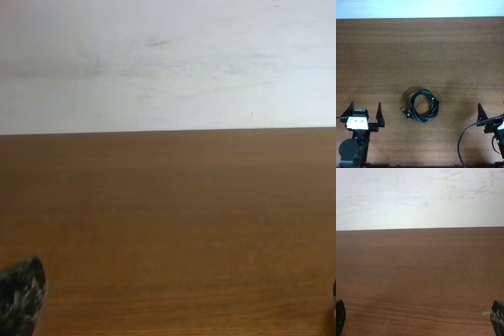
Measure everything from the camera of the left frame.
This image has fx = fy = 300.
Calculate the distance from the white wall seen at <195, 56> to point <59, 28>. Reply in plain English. Straight line: 0.246 meters.
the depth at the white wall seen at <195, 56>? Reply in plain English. About 0.559 meters from the camera.
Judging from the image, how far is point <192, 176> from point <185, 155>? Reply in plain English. Straight line: 0.074 meters.
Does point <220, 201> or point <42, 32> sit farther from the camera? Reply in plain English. I'd go with point <42, 32>.
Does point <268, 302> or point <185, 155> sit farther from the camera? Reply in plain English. Point <185, 155> is farther.
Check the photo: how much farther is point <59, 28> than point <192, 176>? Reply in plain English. Close to 0.082 meters.
